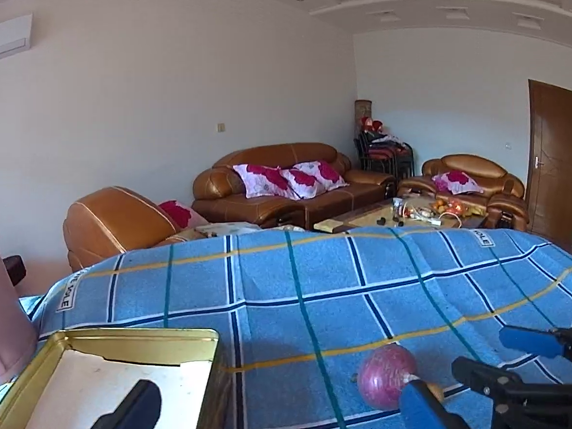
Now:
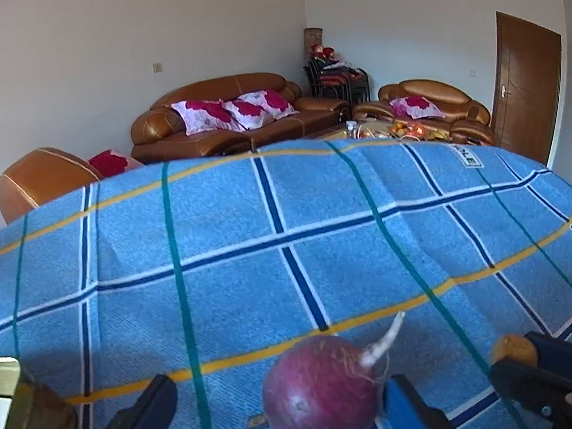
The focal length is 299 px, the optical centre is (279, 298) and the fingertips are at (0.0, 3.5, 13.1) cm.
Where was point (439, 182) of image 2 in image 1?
[461, 258]
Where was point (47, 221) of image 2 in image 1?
[193, 253]
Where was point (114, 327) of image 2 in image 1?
[260, 327]
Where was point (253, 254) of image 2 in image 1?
[347, 296]
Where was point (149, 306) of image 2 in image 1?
[284, 318]
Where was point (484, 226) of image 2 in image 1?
[490, 286]
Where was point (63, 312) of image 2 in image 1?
[214, 315]
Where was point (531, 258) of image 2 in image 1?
[522, 306]
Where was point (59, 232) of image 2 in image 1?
[205, 263]
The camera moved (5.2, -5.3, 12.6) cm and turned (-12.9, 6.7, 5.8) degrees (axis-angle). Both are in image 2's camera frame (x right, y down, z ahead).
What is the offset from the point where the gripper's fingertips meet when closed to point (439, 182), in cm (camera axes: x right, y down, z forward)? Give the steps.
In image 1: (461, 258)
Lens distortion: too large to triangulate
Depth by eye ≈ 23.5 cm
Right of the camera ≈ 15.0 cm
Down from the camera ≈ -10.9 cm
Offset = (right, down, depth) - fingertips = (15.0, -10.9, 23.5) - (0.0, 3.5, 13.1) = (15.0, -14.4, 10.4) cm
Between the fingers? no
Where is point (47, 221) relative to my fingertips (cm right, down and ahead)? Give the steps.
In image 1: (193, 253)
Lens distortion: too large to triangulate
Depth by eye ≈ 20.7 cm
Right of the camera ≈ -21.3 cm
Down from the camera ≈ -7.2 cm
Offset = (right, down, depth) - fingertips = (-21.3, -7.2, 20.7) - (0.0, 3.5, 13.1) = (-21.3, -10.7, 7.6) cm
Between the fingers? no
